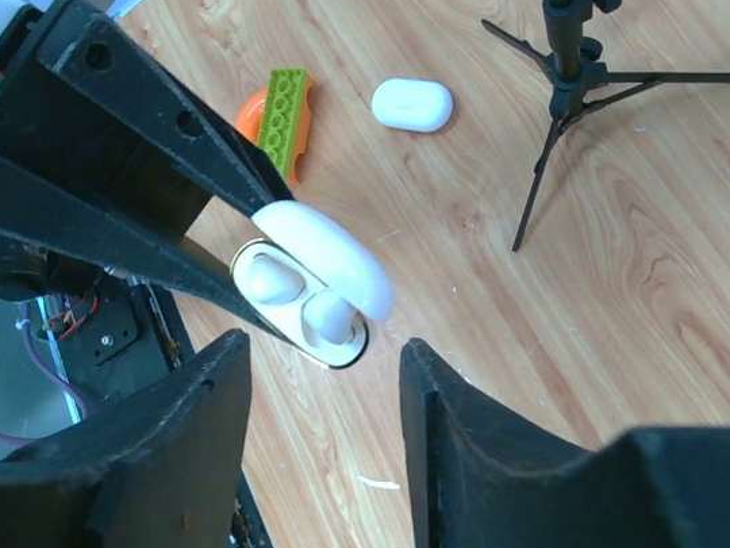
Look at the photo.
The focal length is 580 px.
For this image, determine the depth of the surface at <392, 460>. roughly 17.8 inches
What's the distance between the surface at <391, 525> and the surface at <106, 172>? roughly 14.0 inches
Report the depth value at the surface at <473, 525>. roughly 2.4 inches
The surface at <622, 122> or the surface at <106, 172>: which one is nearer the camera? the surface at <106, 172>
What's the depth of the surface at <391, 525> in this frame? roughly 17.5 inches
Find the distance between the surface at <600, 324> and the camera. roughly 16.2 inches
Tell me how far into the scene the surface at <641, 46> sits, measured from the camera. roughly 16.7 inches
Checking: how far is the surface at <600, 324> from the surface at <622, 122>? roughly 5.8 inches
